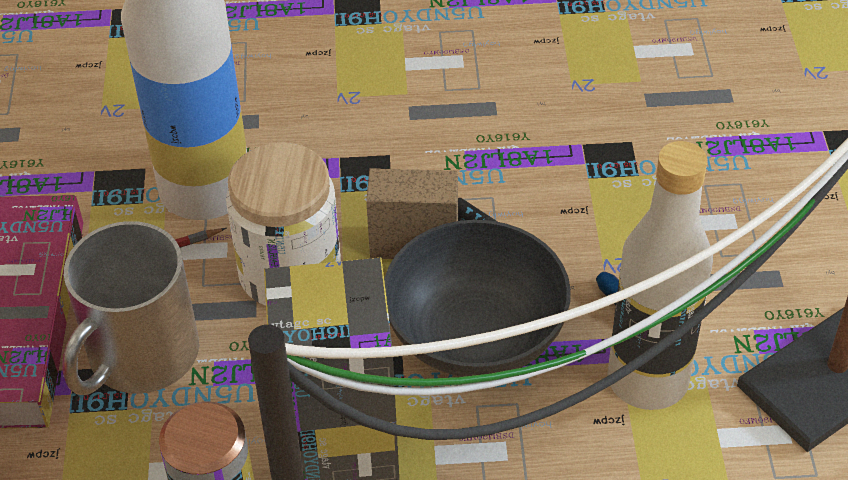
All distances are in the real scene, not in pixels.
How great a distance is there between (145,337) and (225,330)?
95 millimetres

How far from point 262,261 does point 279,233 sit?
0.036 metres

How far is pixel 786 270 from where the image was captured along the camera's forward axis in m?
1.208

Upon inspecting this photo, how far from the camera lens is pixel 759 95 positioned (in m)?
1.334

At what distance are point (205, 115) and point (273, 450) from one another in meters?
0.493

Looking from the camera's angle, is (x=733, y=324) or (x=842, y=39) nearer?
(x=733, y=324)

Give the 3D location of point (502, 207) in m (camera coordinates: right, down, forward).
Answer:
(0.063, -0.026, 1.256)

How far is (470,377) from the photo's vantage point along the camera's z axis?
31.65 inches

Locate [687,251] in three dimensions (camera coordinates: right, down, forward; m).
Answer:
(0.170, 0.007, 1.009)

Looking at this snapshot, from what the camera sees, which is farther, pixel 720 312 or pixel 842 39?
pixel 842 39

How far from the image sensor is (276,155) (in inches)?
45.08

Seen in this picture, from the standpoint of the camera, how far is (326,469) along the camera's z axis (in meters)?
1.012

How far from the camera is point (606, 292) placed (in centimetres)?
118.5

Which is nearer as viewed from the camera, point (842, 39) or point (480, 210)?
point (480, 210)

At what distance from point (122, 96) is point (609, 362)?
496mm

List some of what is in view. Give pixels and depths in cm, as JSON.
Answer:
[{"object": "mug", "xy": [133, 334], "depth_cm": 109.0}, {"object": "bottle", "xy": [650, 256], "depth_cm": 101.5}]

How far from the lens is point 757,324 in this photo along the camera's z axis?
1.175m

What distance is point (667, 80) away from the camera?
53.08 inches
